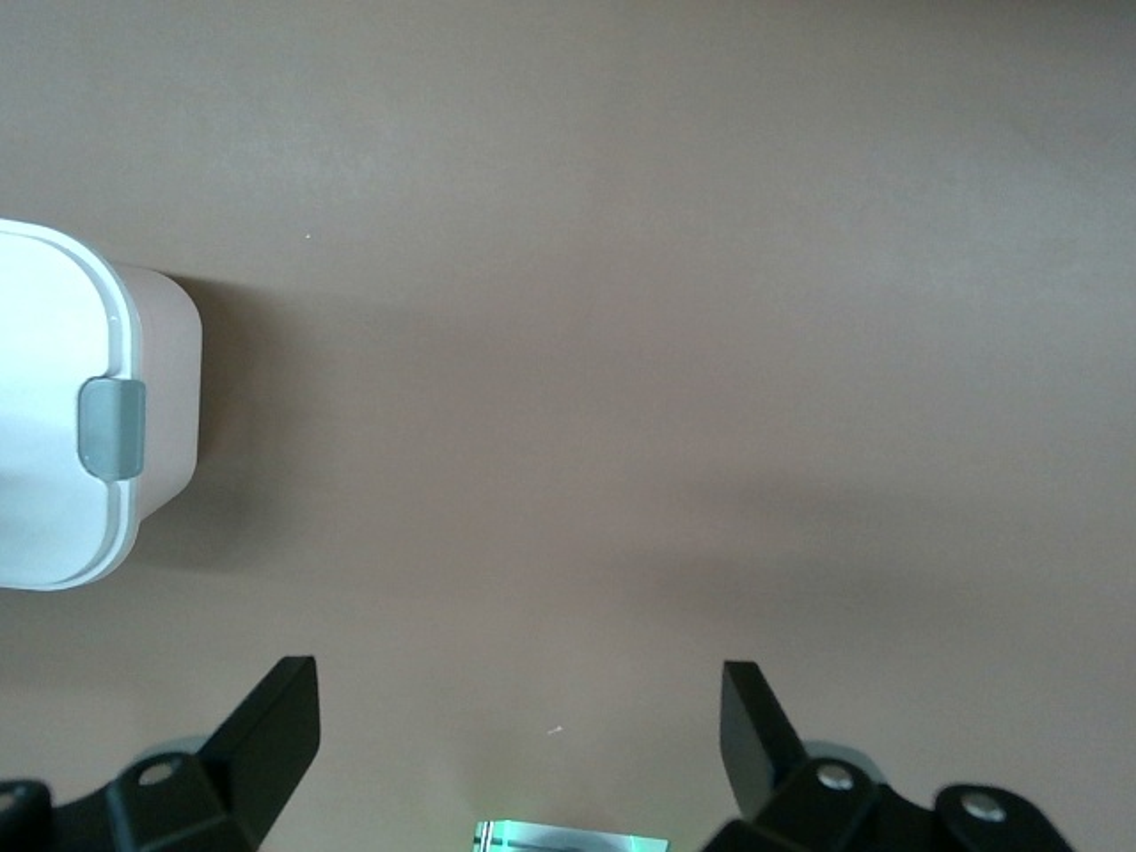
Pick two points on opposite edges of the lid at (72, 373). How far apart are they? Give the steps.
Actual span ≈ 22.9 cm
Edges: (72, 240), (72, 584)
Span in pixels = 584 - 240 = 344 px
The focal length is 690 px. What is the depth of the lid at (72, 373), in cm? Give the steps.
Depth = focal length × actual span / span in pixels = 690 × 22.9 / 344 = 45.9 cm
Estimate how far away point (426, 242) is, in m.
0.56
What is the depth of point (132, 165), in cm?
54.7
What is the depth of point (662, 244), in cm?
56.4
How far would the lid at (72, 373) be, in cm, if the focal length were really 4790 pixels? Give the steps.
Depth = focal length × actual span / span in pixels = 4790 × 22.9 / 344 = 318.9 cm
